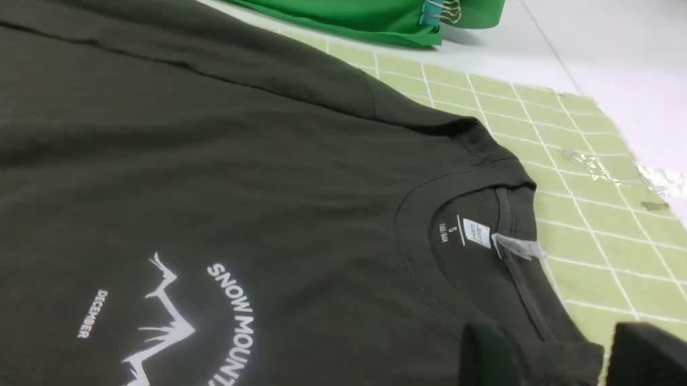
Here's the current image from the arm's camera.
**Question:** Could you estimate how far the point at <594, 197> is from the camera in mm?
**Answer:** 501 mm.

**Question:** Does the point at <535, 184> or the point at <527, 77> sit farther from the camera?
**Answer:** The point at <527, 77>.

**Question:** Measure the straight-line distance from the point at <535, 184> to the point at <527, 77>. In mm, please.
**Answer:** 265 mm.

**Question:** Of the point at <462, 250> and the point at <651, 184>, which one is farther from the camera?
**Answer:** The point at <651, 184>.

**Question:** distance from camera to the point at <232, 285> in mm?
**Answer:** 322 mm.

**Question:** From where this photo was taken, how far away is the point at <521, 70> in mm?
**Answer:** 698 mm.

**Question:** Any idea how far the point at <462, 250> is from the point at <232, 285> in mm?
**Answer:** 146 mm.

